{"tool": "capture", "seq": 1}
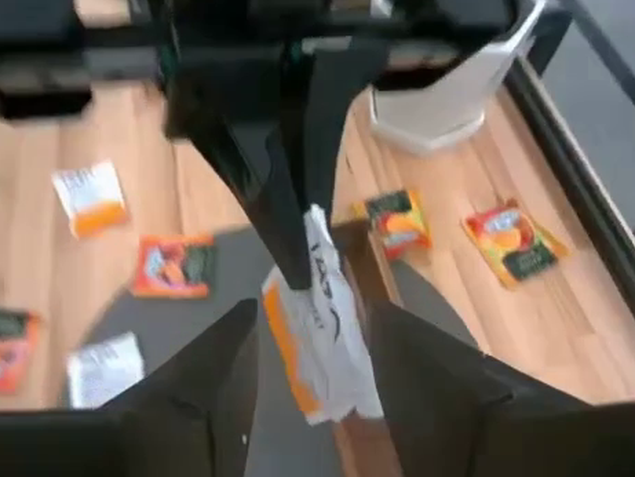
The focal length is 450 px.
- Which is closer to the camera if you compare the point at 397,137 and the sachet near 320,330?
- The sachet near 320,330.
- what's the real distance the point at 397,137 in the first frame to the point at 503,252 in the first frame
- About 15.8 centimeters.
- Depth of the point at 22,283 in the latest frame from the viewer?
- About 42.0 centimeters.
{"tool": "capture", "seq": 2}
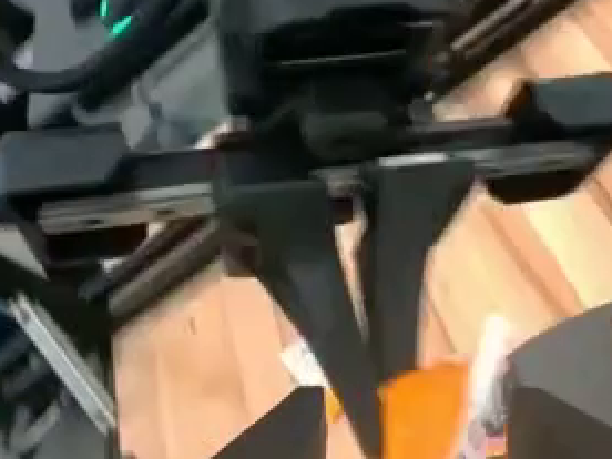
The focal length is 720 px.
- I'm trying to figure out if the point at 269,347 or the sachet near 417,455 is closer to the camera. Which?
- The sachet near 417,455.
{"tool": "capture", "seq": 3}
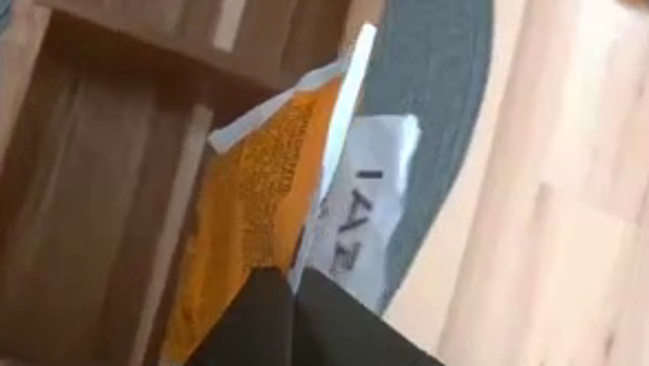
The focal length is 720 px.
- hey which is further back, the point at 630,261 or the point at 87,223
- The point at 630,261.
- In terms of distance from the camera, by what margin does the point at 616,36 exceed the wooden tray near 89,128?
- About 9.2 centimeters.
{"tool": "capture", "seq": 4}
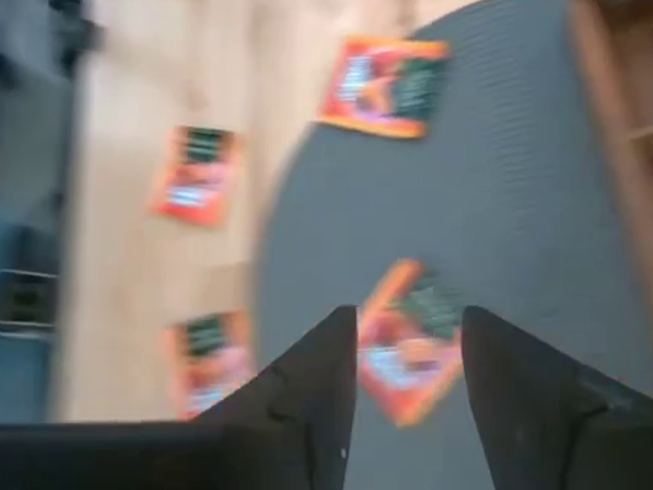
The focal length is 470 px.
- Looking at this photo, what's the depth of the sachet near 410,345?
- About 27.0 centimeters.
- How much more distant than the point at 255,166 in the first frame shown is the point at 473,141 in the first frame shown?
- About 36.3 centimeters.
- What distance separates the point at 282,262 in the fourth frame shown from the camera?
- About 32.9 centimeters.
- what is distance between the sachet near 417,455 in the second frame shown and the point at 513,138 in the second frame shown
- About 10.6 centimeters.
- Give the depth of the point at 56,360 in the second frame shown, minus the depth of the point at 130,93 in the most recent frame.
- 25.9 centimeters.
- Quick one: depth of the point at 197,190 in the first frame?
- About 47.0 centimeters.
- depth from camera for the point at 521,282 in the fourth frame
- About 25.1 centimeters.
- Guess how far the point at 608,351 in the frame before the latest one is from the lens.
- About 26.2 centimeters.
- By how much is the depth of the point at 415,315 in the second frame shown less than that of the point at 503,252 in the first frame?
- 24.1 centimeters.
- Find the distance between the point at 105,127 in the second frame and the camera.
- About 19.6 centimeters.
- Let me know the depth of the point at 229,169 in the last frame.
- About 36.7 centimeters.
